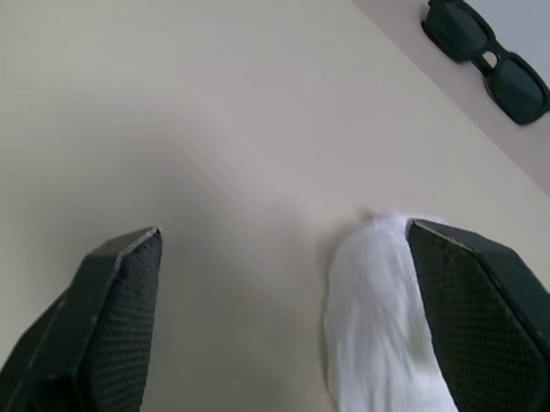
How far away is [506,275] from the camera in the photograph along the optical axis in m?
0.072

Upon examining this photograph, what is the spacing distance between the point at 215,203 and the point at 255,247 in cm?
2.2

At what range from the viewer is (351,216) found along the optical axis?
0.210 meters

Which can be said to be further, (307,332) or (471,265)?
(307,332)

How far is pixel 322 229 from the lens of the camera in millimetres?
193

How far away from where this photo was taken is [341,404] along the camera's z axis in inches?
5.62

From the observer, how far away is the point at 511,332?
0.218 ft

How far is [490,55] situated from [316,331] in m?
0.379

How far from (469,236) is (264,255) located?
90mm

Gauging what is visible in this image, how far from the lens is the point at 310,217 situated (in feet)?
0.635

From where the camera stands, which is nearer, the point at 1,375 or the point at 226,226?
the point at 1,375

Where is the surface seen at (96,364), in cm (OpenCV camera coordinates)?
(-2.5, 2.2, 6.0)

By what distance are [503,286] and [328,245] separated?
0.118m

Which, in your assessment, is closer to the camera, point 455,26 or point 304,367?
point 304,367

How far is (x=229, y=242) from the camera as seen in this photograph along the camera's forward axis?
0.159m

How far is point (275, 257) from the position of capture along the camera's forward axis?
167mm

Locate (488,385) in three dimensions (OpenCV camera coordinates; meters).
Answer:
(0.033, 0.028, 0.071)
